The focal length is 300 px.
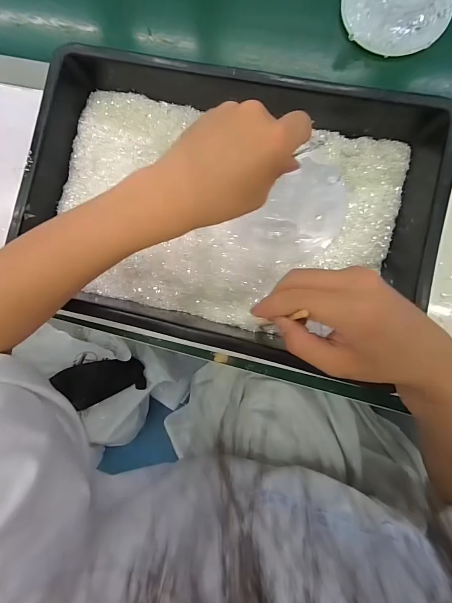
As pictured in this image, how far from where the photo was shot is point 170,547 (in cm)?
26.7

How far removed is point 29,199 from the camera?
298 mm

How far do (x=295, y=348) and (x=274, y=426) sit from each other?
0.262 meters

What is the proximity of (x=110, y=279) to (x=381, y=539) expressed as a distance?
349 millimetres

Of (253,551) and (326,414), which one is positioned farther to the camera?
(326,414)

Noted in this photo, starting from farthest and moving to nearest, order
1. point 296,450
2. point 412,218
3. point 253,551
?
point 296,450, point 412,218, point 253,551

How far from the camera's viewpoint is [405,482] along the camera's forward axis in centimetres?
45.9

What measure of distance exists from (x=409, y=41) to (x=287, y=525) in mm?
534

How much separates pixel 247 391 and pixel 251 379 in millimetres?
18

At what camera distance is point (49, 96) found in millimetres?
282

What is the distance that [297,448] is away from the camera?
0.444 meters

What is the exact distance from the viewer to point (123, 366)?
83.1cm

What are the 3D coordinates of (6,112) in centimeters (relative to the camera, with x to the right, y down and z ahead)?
(-30.8, -26.5, 37.8)

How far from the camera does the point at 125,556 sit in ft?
0.816

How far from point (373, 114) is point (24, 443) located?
1.458 feet

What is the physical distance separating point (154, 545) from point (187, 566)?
2.9 centimetres

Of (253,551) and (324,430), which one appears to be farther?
(324,430)

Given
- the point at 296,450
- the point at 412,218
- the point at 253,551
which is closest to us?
the point at 253,551

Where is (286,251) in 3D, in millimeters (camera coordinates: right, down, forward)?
(68, -60, 342)

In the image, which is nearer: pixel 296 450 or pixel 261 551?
pixel 261 551

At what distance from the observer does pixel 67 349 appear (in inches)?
29.74

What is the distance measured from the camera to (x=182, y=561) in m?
0.259

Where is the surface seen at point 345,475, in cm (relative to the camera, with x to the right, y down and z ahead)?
(14.9, 21.3, 42.3)
